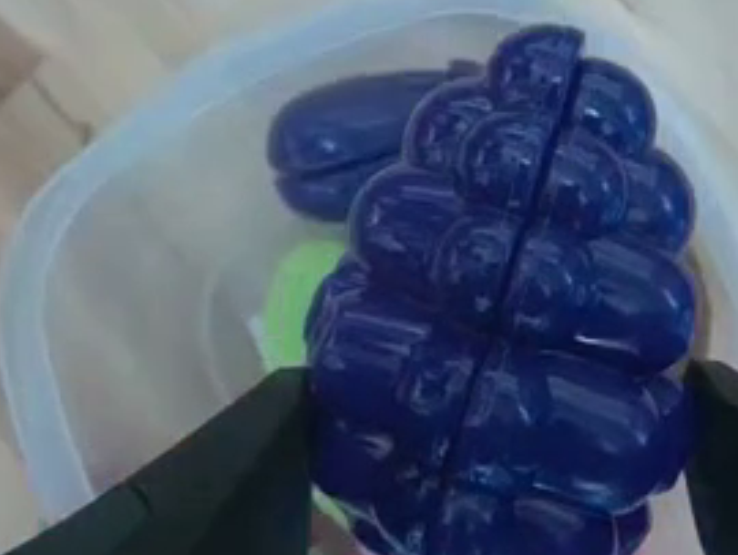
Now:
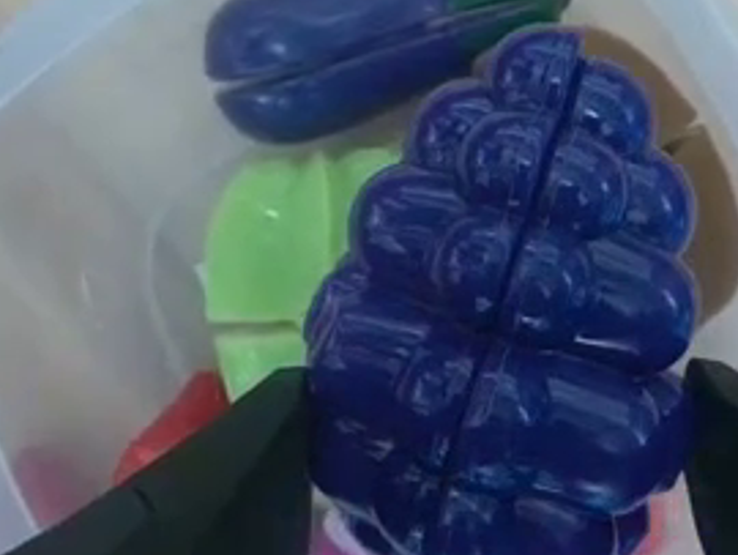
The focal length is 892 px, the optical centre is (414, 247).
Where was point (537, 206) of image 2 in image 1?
moved
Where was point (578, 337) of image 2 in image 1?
moved
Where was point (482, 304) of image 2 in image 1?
moved
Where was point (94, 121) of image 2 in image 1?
[164, 190]
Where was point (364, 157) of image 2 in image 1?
hidden
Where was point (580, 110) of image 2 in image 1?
moved
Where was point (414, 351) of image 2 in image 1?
moved
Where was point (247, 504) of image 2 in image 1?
on the gripper
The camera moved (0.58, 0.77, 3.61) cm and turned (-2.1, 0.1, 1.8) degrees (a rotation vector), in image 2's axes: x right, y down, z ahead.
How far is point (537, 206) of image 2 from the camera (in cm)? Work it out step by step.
Same point in image 1: it moved, so can't triangulate
Depth by eye ≈ 9.4 cm
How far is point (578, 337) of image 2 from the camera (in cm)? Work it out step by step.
Same point in image 1: it moved, so can't triangulate
Depth by eye ≈ 9.2 cm
